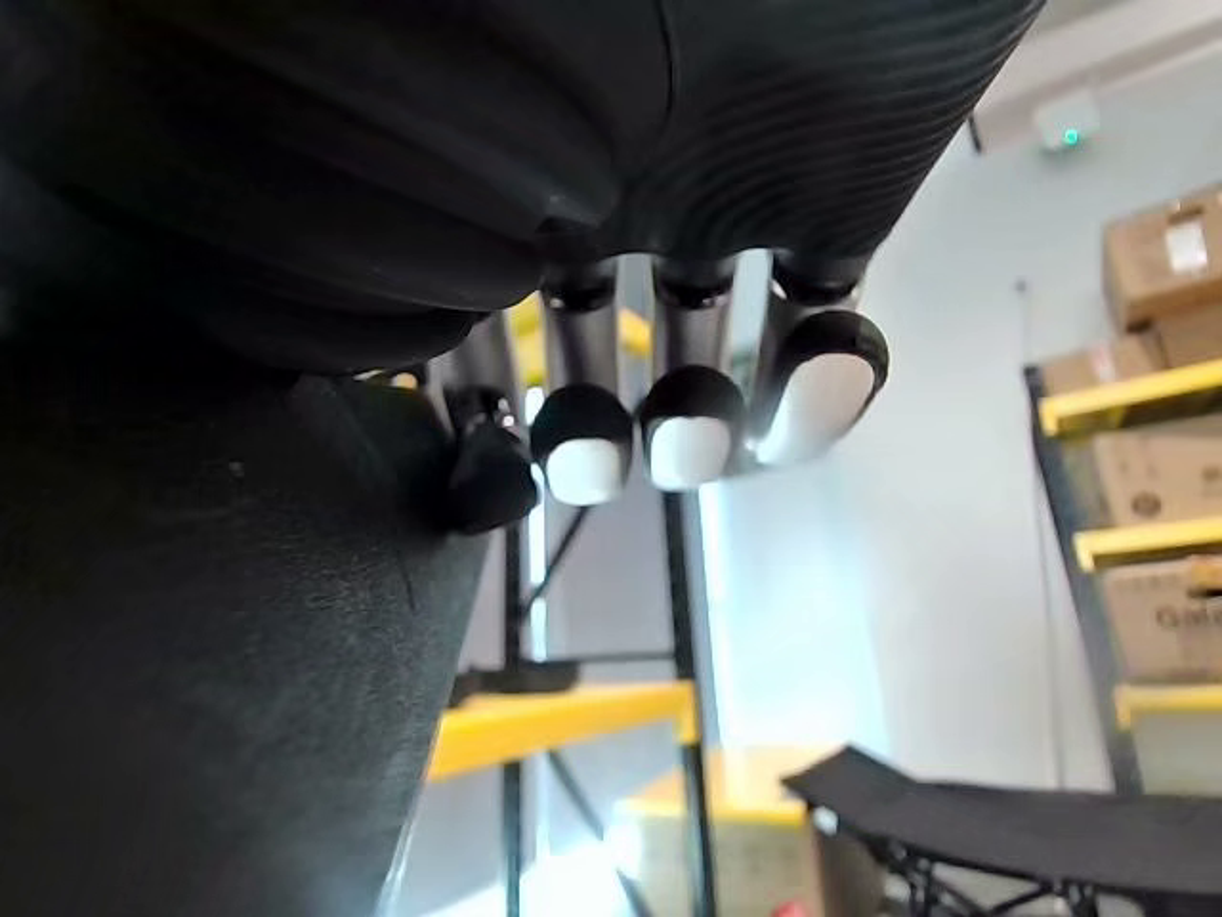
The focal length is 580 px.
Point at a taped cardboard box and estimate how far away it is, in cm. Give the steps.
Position in the image: (1165, 606)
Edge pixels: (1161, 562), (1161, 681)
Size in pixels = 681 − 562 = 119 px
True size ≈ 22.2 cm
Depth = focal length × true size / size in pixels = 580 × 22.2 / 119 = 108.2 cm
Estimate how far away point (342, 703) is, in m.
0.086
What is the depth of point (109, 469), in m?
0.064
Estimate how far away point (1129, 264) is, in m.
1.110
